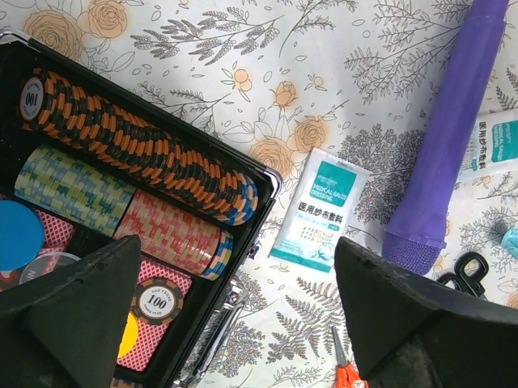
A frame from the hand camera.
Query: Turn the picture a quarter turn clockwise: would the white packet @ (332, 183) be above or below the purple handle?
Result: above
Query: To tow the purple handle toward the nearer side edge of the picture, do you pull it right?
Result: yes
